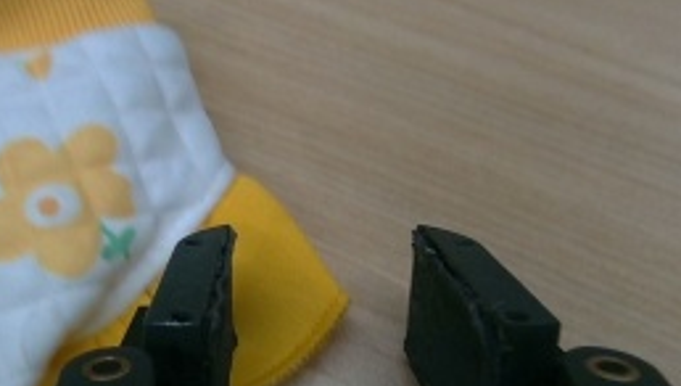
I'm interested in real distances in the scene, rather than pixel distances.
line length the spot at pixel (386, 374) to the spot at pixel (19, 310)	6.9 centimeters.
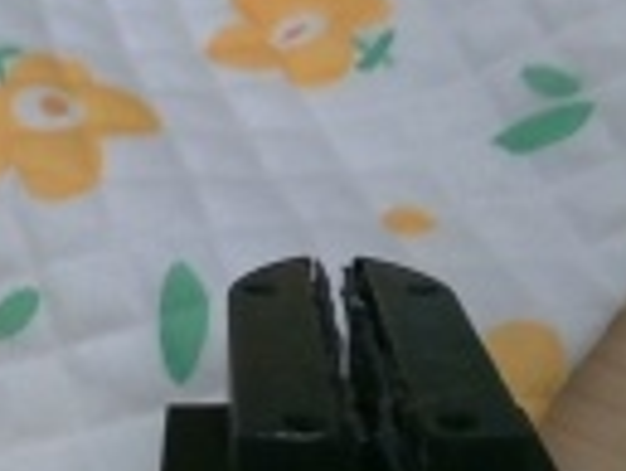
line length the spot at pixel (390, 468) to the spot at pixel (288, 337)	1.4 centimeters.
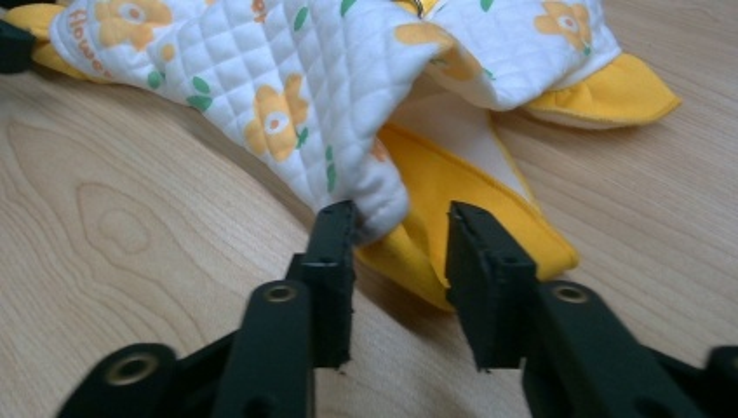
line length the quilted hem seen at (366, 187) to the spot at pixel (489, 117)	9.3 centimeters.
